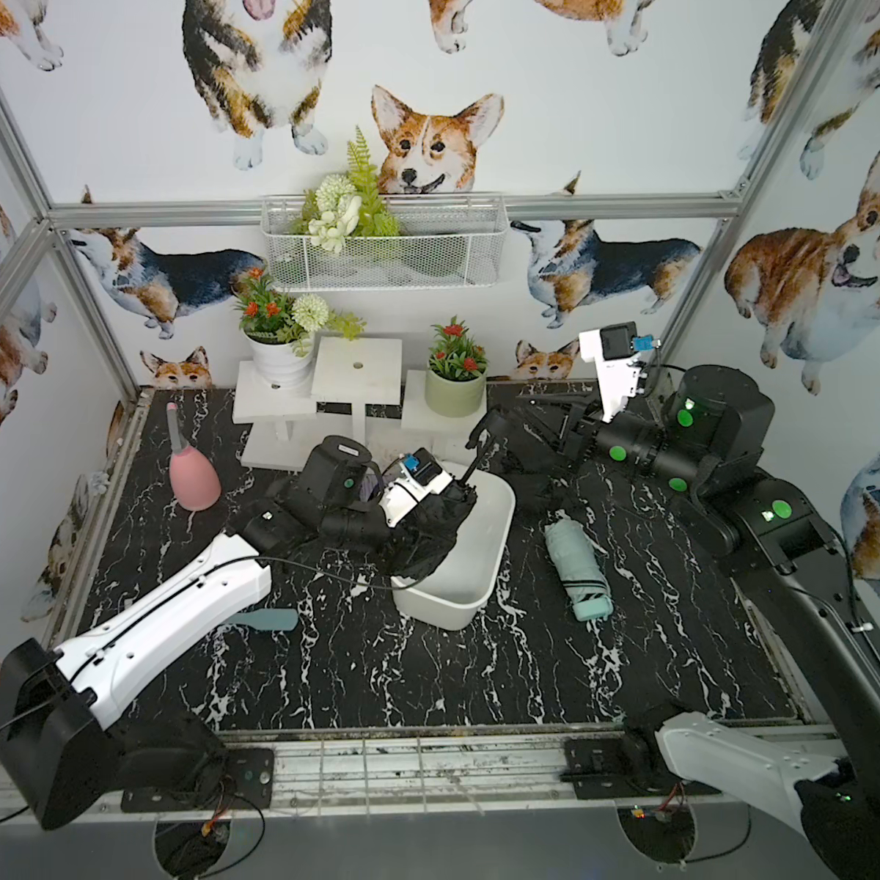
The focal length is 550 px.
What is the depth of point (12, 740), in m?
0.427
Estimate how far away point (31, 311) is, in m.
0.910
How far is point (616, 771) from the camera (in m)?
0.751
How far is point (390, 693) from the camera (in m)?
0.825
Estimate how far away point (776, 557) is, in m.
0.429
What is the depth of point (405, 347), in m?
0.990
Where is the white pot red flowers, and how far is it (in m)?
(278, 335), 0.903 m
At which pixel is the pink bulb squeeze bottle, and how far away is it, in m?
(196, 485), 0.998 m
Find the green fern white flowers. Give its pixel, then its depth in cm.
(339, 209), 80.7 cm
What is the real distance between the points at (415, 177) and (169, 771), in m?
0.918
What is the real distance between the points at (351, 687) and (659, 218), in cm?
97.1
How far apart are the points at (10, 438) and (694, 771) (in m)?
0.985
